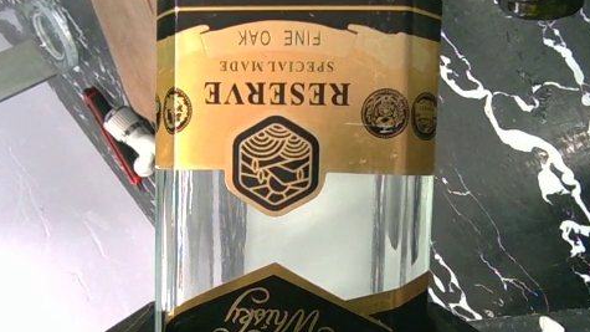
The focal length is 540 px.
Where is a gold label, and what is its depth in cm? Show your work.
Pixel: (297, 67)
Edge pixels: (157, 101), (436, 101)
Apparent span = 436 − 157 = 279 px
True span ≈ 6.0 cm
Distance from the camera = focal length × true span / apparent span = 540 × 6.0 / 279 = 11.6 cm
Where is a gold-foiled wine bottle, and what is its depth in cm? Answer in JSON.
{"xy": [301, 16], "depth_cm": 10.7}
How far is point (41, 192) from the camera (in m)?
0.895
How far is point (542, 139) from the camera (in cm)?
26.6
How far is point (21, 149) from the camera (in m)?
0.892
